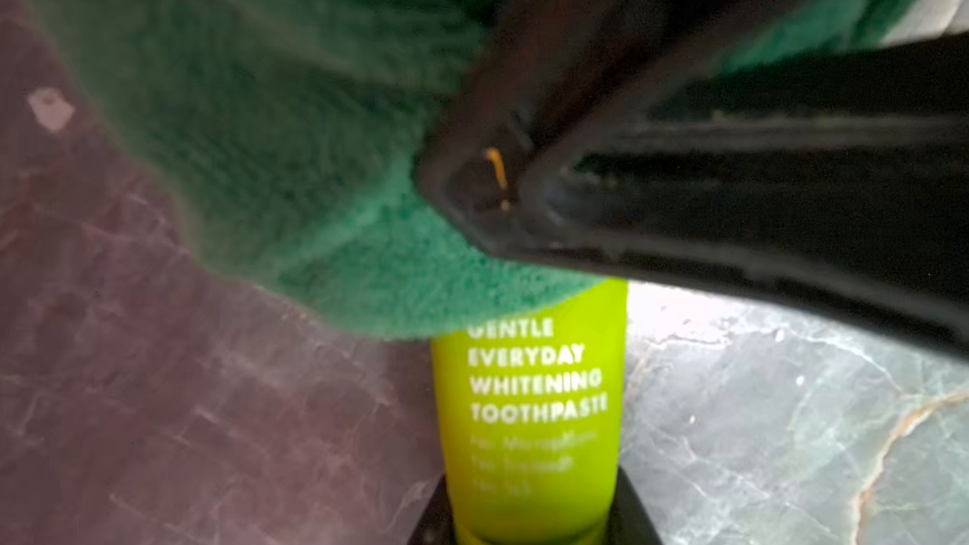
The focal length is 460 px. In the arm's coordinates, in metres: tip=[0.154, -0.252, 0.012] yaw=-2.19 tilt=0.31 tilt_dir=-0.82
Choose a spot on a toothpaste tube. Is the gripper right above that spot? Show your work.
Toothpaste tube: at (531, 427)
Going straight down, the gripper lands at: (532, 491)
Gap right in the image ≈ -0.001 m
Gap up in the image ≈ 0.026 m
Image right, in the arm's axes = (cos(yaw), sin(yaw)) = (cos(-2.19), sin(-2.19)) = (-0.580, -0.814)
Image up, in the arm's axes = (-sin(yaw), cos(yaw)) = (0.814, -0.580)
Move = gap right × image right + gap up × image up = -0.001 × (-0.580, -0.814) + 0.026 × (0.814, -0.580) = (0.022, -0.014) m
Goal = tip + move = (0.154, -0.252) + (0.022, -0.014) = (0.176, -0.266) m
Length of the move = √(0.022² + (-0.014)²) = 0.026 m
Lined up (within 0.02 m)? 0.026 ≥ 0.02, so no
